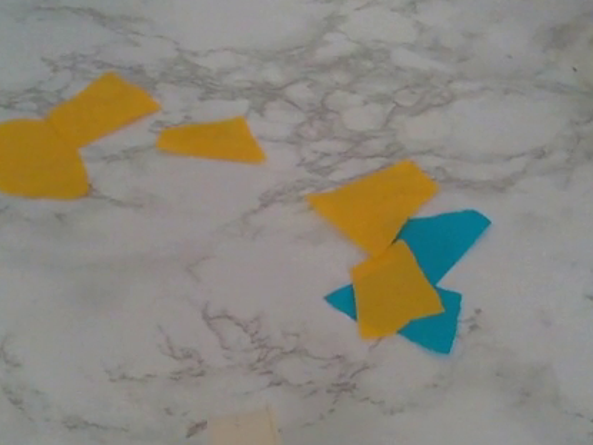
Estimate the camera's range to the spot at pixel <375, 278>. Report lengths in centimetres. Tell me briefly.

The spot at pixel <375, 278> lies at roughly 30.8 centimetres from the camera.

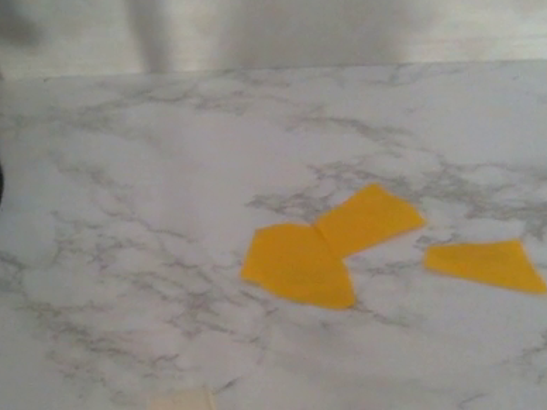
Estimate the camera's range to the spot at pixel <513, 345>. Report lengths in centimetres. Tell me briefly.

The spot at pixel <513, 345> lies at roughly 30.3 centimetres from the camera.

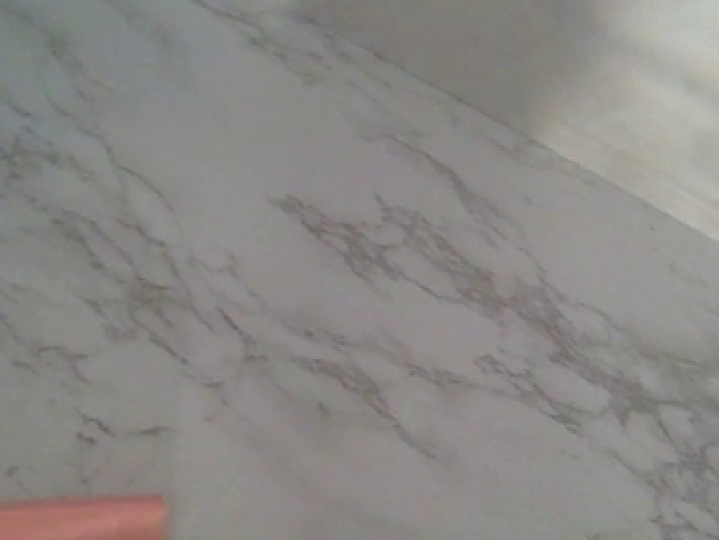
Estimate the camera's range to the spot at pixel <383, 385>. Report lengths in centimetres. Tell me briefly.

The spot at pixel <383, 385> lies at roughly 31.5 centimetres from the camera.

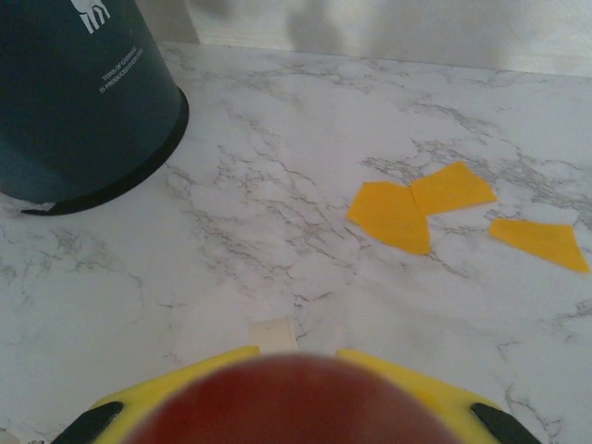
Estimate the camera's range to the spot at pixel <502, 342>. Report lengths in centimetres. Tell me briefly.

The spot at pixel <502, 342> lies at roughly 23.7 centimetres from the camera.

